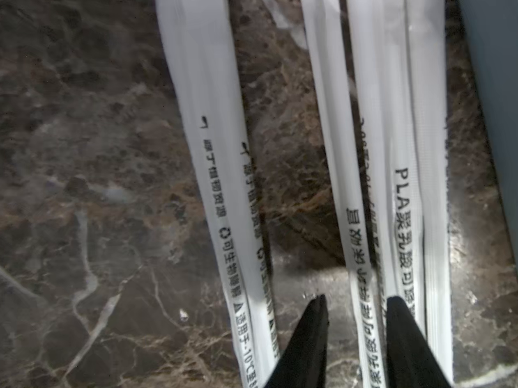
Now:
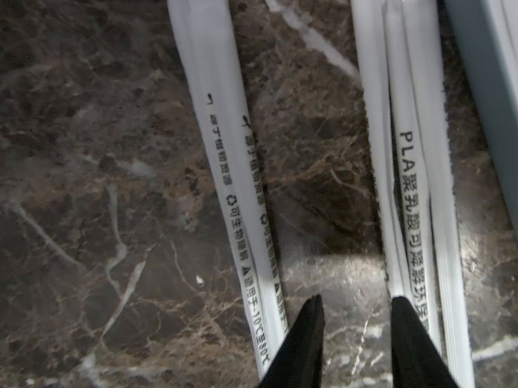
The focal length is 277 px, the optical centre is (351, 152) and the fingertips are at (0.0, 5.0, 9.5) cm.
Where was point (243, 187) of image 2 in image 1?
[238, 219]
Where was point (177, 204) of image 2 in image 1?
[160, 233]
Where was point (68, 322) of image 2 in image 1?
[23, 360]
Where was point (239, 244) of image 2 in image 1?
[231, 279]
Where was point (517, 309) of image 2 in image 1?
[512, 340]
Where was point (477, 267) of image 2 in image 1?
[477, 300]
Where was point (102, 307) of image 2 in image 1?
[67, 344]
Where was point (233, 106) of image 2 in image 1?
[230, 130]
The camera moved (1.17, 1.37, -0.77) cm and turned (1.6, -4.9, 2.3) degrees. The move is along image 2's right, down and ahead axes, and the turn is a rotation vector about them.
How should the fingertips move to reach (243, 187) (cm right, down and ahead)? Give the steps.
In image 1: (238, 219)
Lens distortion: small
With the camera's turn undone = (238, 219) rotated by (-1.6, 4.9, -2.3) degrees = (267, 229)
Disparity in y = 229 − 187 = 42 px
Pixels from centre = 229 − 152 = 77 px
Depth = (focal length × move down − pixels from centre × move ahead) / disparity = (277 × 1.37 − 77 × (-0.77)) / 42 = (379.49 − (-59.29)) / 42 = 438.78 / 42 = 10.4 cm
Right of the camera = (x − centre x) × depth / focal length = (243 − 351) × 10.4 / 277 = -4.1 cm
Down from the camera = (y − centre y) × depth / focal length = (187 − 152) × 10.4 / 277 = 1.3 cm
Offset = (right, down, depth) − fingertips = (-4.1, 1.3, 10.4) − (0.0, 5.0, 9.5) = (-4.1, -3.7, 0.9) cm
Between the fingers? no
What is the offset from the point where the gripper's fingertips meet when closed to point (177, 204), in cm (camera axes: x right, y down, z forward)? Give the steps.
In image 1: (160, 233)
Lens distortion: small
With the camera's turn undone = (160, 233) rotated by (-1.6, 4.9, -2.3) degrees = (195, 244)
Disparity in y = 244 − 204 = 40 px
Pixels from centre = 244 − 152 = 92 px
Depth = (focal length × move down − pixels from centre × move ahead) / disparity = (277 × 1.37 − 92 × (-0.77)) / 40 = (379.49 − (-70.84)) / 40 = 450.33 / 40 = 11.3 cm
Right of the camera = (x − centre x) × depth / focal length = (177 − 351) × 11.3 / 277 = -7.1 cm
Down from the camera = (y − centre y) × depth / focal length = (204 − 152) × 11.3 / 277 = 2.1 cm
Offset = (right, down, depth) − fingertips = (-7.1, 2.1, 11.3) − (0.0, 5.0, 9.5) = (-7.1, -2.9, 1.8) cm
Between the fingers? no
